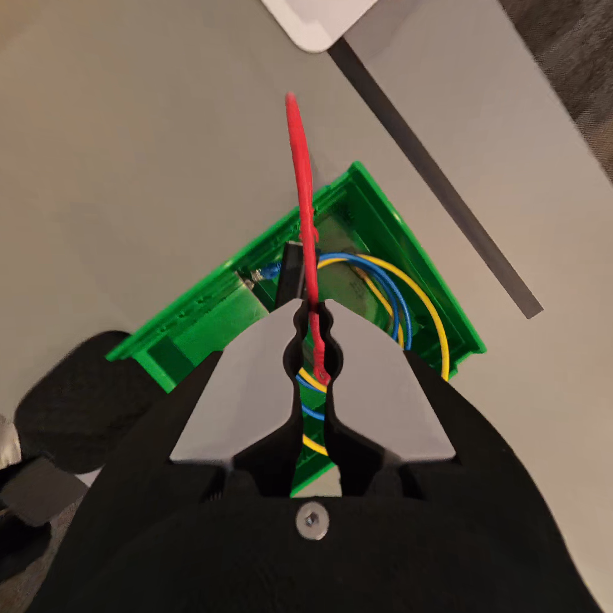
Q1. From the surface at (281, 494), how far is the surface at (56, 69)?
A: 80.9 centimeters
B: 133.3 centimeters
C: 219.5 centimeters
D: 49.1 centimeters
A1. D

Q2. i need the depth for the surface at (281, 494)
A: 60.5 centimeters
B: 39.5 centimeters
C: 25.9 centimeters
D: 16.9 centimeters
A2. C

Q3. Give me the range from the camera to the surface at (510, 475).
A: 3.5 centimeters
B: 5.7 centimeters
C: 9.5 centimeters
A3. B

